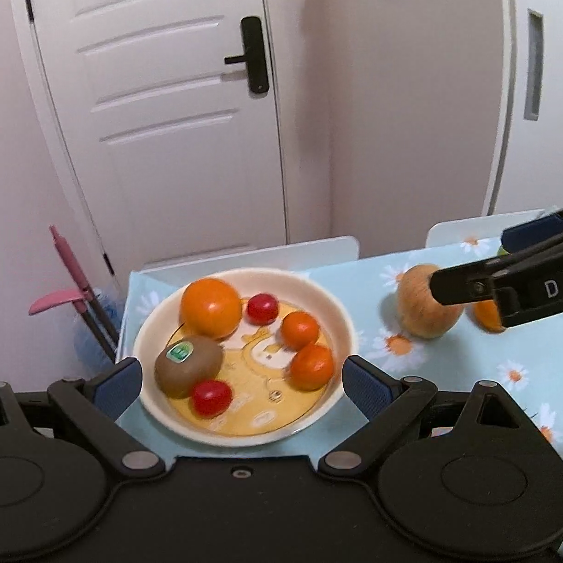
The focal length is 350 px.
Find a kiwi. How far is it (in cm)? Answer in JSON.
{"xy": [189, 371], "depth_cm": 27.4}
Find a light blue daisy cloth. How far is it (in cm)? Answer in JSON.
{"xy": [523, 378], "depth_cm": 24.5}
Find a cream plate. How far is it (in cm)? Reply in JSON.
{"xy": [332, 307], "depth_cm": 31.9}
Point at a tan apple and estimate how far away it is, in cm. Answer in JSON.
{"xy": [425, 307], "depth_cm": 27.7}
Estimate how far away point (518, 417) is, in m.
0.064
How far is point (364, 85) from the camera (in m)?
0.783
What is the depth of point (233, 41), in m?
0.911
